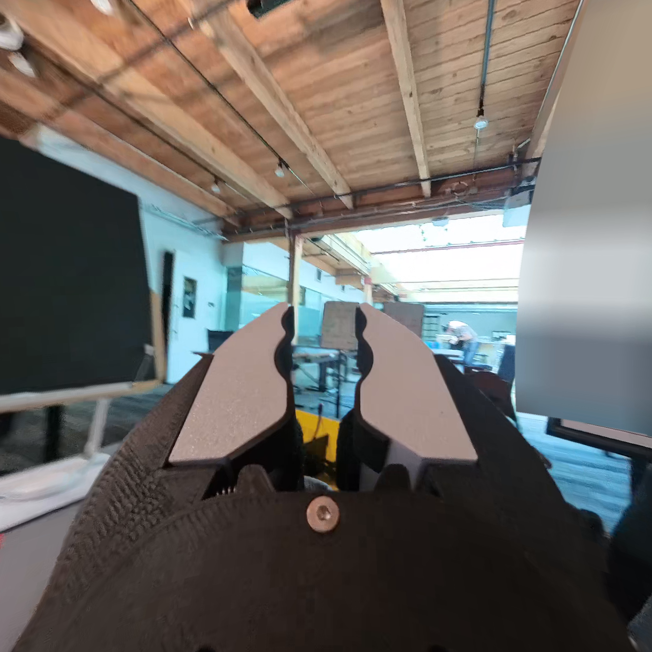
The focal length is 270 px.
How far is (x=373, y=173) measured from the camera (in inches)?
161.56

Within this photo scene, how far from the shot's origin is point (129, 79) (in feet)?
8.547

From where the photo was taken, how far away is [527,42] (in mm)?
2214

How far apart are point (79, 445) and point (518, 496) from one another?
3.135 metres

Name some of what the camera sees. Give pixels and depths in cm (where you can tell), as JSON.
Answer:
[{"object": "person", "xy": [462, 335]}, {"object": "bin", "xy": [312, 423], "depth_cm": 59.1}, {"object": "black board", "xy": [70, 264], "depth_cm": 49.3}]

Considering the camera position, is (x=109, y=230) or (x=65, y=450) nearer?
(x=109, y=230)

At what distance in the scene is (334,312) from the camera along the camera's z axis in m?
1.833

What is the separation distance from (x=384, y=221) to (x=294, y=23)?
275.6cm

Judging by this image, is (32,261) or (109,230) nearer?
(32,261)

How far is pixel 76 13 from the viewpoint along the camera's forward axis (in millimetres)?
2205

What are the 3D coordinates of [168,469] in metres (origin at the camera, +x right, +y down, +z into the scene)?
(-0.035, 0.032, 0.060)

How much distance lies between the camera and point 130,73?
2.596 m

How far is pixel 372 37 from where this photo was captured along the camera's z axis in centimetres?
224.6

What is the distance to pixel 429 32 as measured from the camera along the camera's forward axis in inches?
86.17

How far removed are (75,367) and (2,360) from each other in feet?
0.272

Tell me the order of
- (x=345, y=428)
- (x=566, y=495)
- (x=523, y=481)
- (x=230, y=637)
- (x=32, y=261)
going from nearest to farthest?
(x=230, y=637)
(x=523, y=481)
(x=345, y=428)
(x=32, y=261)
(x=566, y=495)

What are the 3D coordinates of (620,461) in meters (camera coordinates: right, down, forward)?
(2.737, 1.262, 2.544)

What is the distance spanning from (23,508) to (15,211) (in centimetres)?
45.9
